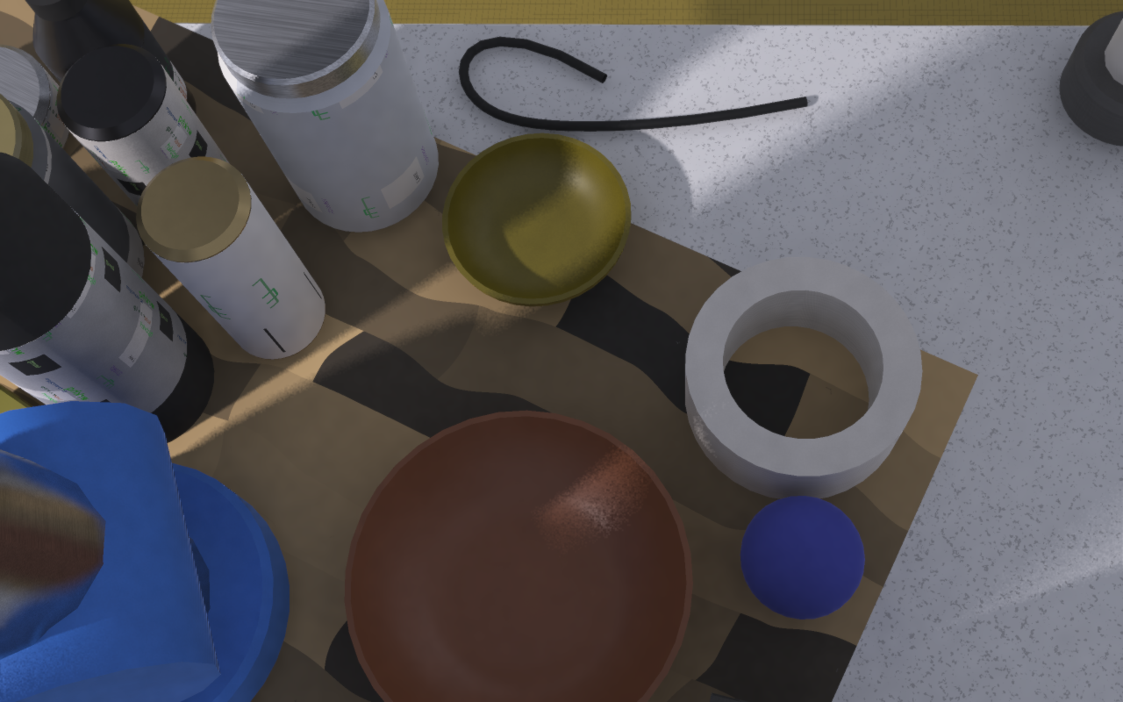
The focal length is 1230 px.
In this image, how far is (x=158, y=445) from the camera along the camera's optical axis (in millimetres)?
544

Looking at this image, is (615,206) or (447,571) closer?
(447,571)

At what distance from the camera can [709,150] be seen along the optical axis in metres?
0.688

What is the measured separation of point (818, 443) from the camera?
57.4cm

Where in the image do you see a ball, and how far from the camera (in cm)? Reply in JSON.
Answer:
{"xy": [802, 557], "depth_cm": 54.8}

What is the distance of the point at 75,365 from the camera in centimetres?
54.7

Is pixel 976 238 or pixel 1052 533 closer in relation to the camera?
pixel 1052 533

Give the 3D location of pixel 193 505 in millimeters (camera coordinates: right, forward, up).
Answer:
(-181, 604, -76)

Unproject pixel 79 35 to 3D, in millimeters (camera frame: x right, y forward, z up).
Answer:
(-245, 625, 160)

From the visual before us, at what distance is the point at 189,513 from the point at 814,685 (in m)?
0.313

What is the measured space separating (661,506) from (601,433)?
0.046m

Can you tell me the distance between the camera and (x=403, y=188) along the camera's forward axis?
2.161ft

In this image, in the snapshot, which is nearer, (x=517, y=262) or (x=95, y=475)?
(x=95, y=475)

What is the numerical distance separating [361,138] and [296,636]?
24.9 centimetres

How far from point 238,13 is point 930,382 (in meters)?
0.384

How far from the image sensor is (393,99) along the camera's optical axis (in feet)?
1.966

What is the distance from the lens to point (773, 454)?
0.574 meters

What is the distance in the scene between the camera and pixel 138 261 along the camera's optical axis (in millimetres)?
680
